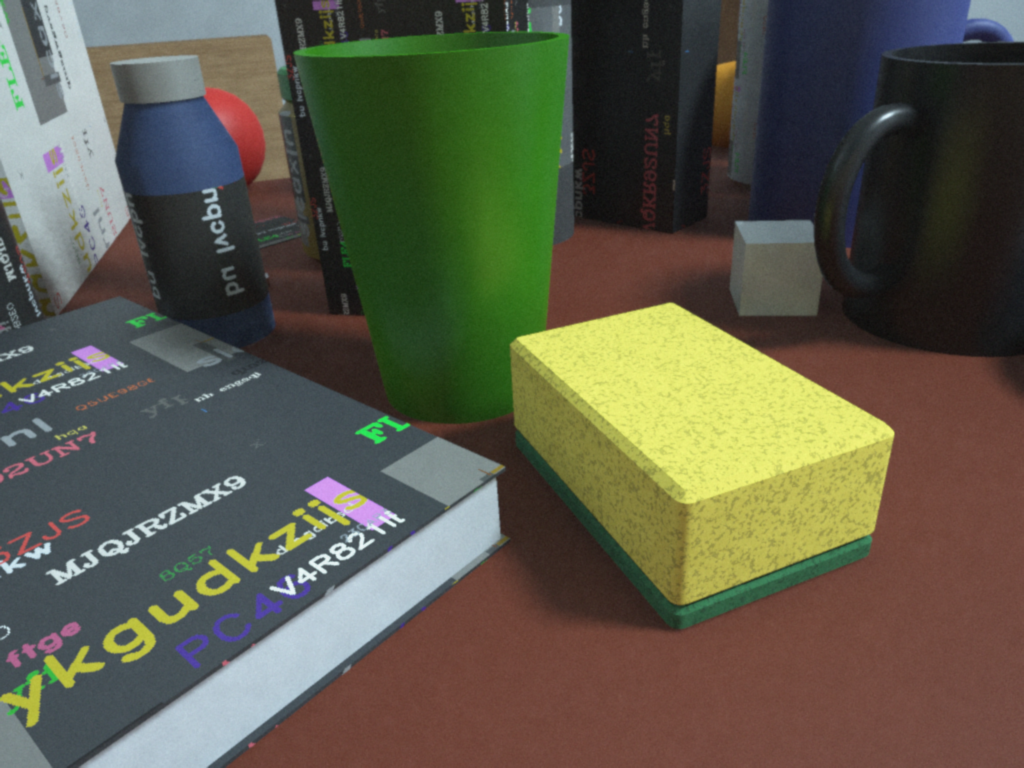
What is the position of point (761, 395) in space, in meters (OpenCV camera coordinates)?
(0.059, 0.003, 0.182)

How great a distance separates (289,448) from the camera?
19.8 centimetres

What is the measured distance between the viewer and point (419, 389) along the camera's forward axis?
24.5cm

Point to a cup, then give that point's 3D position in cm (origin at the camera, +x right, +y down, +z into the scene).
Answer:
(444, 202), at (-1.8, -4.9, 20.8)

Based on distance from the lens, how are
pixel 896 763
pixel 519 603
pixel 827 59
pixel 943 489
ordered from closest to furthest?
pixel 896 763 < pixel 519 603 < pixel 943 489 < pixel 827 59

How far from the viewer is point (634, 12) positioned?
0.38 meters

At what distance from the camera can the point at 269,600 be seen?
14.9cm

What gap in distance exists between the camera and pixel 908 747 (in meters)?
0.14

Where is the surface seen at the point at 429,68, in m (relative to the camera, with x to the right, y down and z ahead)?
(-0.020, -0.078, 0.189)

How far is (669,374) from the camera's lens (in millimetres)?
194

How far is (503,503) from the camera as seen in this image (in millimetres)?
210

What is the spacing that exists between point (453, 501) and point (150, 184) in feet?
0.61

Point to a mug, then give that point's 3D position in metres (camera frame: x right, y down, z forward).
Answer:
(933, 202), at (0.142, -0.061, 0.258)

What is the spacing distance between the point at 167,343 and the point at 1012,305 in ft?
0.95

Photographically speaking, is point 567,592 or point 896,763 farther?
point 567,592

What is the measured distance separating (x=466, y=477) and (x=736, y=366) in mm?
75

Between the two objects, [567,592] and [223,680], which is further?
[567,592]

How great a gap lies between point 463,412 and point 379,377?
5.0cm

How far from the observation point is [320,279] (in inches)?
15.06
